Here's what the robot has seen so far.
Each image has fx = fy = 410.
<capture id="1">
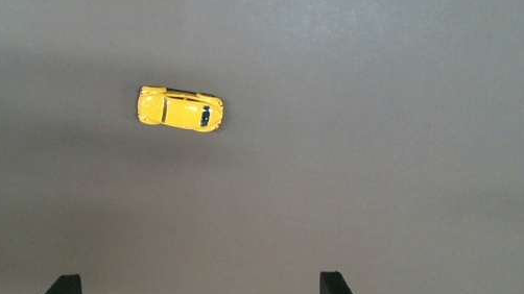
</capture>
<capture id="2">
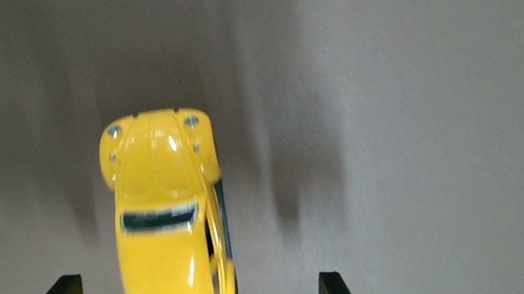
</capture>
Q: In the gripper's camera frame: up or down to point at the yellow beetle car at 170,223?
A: up
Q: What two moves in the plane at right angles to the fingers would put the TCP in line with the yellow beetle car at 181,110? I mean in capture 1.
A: left: 4 centimeters, up: 5 centimeters
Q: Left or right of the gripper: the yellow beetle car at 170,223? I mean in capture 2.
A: left
